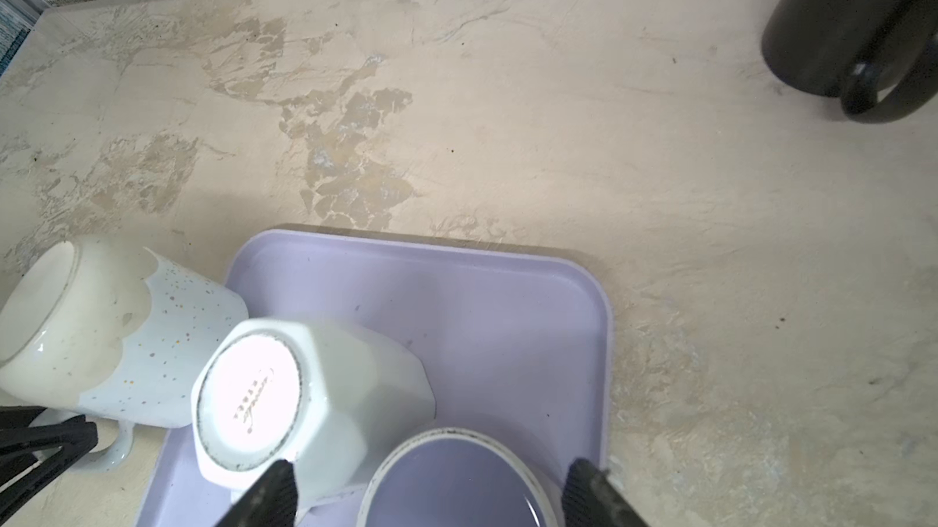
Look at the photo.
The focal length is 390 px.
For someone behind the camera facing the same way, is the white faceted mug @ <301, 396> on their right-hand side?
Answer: No
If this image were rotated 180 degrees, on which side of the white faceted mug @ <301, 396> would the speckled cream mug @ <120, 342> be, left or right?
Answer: Right
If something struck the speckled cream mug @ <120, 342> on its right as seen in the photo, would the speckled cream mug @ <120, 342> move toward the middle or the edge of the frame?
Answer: The edge
